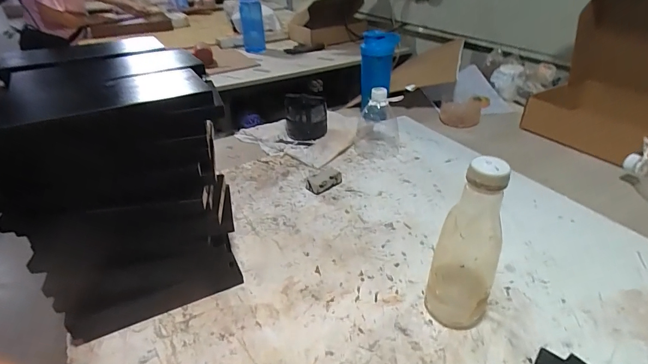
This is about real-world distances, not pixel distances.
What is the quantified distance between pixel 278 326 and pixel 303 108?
0.600 metres

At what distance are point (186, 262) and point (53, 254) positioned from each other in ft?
0.466

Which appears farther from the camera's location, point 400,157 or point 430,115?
point 430,115

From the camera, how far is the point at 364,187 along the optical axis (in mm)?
752

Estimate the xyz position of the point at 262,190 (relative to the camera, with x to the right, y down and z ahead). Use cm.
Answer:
(-12.8, 1.9, 75.9)

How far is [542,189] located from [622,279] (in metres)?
0.216

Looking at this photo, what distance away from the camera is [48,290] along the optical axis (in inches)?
16.67

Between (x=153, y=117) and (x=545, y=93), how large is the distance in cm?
92.7

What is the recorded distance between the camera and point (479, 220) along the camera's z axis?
0.401m

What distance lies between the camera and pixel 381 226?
0.648m

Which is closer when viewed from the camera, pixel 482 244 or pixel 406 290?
pixel 482 244

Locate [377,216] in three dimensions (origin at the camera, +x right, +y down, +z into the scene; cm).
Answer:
(9.7, 6.3, 66.9)

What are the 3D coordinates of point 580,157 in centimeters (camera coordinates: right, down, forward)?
(56.9, -5.5, 81.2)

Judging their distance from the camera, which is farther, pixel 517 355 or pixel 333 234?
pixel 333 234

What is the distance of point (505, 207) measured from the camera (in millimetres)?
660

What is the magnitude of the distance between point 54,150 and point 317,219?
0.413m

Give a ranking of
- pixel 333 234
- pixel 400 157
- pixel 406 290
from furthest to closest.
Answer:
pixel 400 157 → pixel 333 234 → pixel 406 290

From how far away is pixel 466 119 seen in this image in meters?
0.971

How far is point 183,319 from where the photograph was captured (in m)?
0.495

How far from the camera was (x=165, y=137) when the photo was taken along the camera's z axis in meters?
0.386

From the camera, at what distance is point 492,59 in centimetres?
111.8

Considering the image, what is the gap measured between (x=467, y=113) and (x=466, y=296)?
2.142 ft

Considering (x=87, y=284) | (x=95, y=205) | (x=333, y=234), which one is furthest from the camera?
(x=333, y=234)
